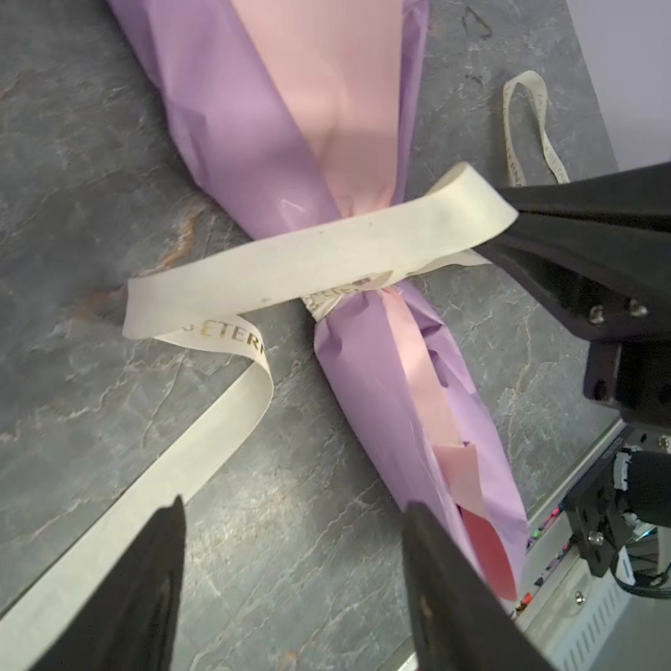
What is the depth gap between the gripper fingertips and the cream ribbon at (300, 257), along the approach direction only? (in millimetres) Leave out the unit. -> 67
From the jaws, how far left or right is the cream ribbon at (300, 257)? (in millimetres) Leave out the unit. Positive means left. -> -7
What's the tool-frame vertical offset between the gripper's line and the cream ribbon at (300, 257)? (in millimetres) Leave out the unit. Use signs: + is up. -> +34
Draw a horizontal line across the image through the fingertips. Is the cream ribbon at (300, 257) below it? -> no
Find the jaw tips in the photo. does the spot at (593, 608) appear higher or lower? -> lower
